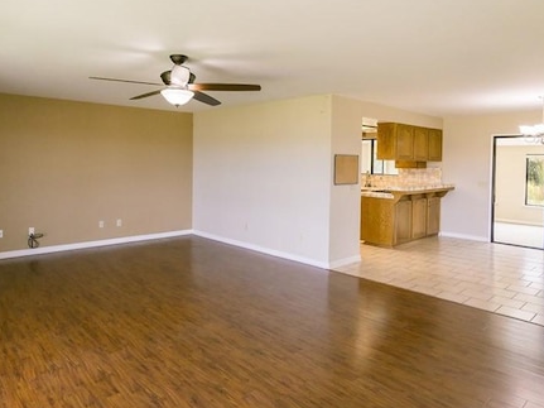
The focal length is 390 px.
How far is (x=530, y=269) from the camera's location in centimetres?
585

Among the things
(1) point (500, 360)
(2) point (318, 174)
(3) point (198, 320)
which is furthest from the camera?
(2) point (318, 174)

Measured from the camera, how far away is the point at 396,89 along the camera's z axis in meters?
5.12

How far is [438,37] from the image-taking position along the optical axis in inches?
119

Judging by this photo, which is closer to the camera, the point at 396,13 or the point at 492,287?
the point at 396,13

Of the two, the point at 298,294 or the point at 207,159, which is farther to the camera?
the point at 207,159

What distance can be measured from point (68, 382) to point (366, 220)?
19.1 ft

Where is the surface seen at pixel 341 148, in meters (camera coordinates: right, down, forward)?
(0.99, -0.81, 5.71)

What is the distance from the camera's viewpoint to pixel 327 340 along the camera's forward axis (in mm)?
3422

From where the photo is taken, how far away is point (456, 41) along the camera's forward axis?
313 centimetres

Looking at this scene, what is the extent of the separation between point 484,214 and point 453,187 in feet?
2.47

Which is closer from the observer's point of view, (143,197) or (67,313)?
(67,313)

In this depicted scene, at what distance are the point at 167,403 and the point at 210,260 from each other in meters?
3.52

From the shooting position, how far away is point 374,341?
3421mm

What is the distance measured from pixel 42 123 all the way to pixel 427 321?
237 inches

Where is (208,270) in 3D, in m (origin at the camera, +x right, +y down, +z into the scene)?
(-0.88, 0.91, 5.43)

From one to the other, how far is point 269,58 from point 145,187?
4.50 meters

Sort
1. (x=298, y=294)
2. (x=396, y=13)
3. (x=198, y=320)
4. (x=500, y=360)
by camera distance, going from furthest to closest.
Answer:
(x=298, y=294) → (x=198, y=320) → (x=500, y=360) → (x=396, y=13)

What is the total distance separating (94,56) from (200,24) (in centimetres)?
141

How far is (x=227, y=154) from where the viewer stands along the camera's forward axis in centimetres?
716

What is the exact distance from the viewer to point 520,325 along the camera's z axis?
12.6 ft

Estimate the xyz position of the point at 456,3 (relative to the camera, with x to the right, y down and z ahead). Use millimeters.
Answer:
(1119, -1227, 2402)

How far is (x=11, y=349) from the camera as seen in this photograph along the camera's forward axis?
10.1ft
